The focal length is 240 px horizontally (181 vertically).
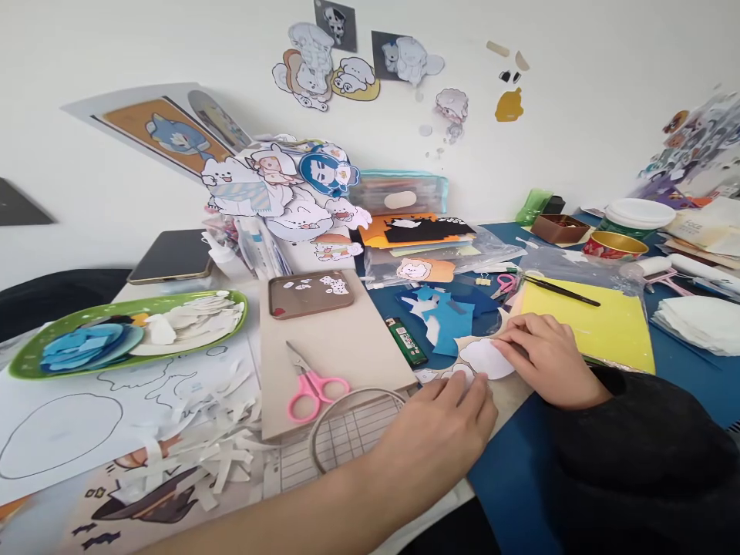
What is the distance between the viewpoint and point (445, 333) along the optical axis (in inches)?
11.65

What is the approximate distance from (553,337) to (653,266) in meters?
0.41

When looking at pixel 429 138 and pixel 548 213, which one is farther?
pixel 548 213

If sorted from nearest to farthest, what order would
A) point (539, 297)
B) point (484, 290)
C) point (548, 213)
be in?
point (539, 297) → point (484, 290) → point (548, 213)

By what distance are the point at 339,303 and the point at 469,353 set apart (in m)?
0.19

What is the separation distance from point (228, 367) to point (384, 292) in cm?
21.0

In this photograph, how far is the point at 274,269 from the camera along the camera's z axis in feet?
1.34

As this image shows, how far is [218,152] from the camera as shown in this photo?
321 mm

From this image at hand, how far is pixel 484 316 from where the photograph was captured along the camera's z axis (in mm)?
326

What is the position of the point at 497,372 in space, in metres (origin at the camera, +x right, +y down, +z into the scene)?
(0.140, 0.141, 0.250)

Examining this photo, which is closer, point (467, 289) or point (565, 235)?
point (467, 289)

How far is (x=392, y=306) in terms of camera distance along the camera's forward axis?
0.35 m

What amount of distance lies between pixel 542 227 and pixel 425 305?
47.1 cm

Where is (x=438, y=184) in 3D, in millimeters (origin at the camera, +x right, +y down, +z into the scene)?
(137, -249, 469)

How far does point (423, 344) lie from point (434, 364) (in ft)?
0.10

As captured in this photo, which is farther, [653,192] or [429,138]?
[653,192]

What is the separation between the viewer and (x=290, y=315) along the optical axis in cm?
33.7

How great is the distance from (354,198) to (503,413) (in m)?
0.47

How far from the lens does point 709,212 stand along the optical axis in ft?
1.25

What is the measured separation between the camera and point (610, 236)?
0.45 m

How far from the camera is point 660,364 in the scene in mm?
253

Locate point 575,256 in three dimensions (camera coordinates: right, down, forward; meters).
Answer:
(0.409, -0.055, 0.411)

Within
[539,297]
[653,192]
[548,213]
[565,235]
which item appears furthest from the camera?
[653,192]
